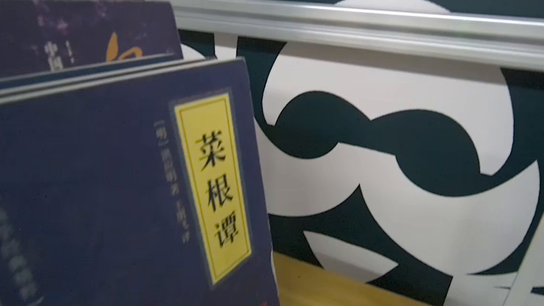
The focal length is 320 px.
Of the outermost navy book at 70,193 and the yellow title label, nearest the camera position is the outermost navy book.
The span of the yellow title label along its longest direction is 9.2 centimeters.
